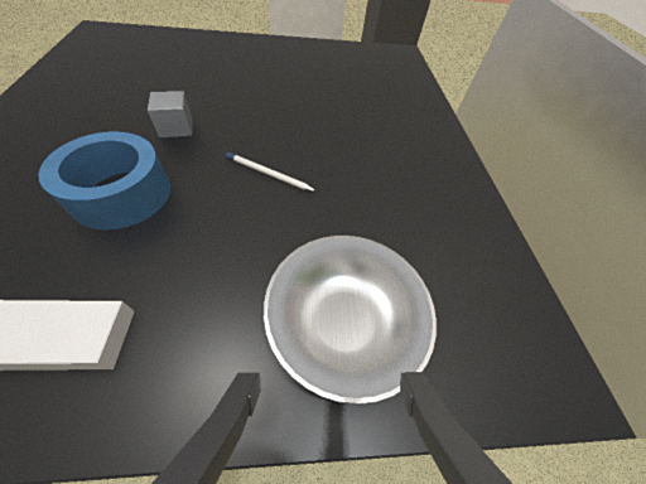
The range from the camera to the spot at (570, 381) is 265 mm.
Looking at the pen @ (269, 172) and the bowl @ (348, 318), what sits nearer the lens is the bowl.
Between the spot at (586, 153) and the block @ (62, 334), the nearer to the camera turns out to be the block @ (62, 334).
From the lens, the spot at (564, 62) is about 505 mm away.
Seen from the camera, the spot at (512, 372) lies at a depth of 265 mm.
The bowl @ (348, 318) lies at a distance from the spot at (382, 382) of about 66 mm.
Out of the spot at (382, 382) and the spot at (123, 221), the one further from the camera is the spot at (123, 221).
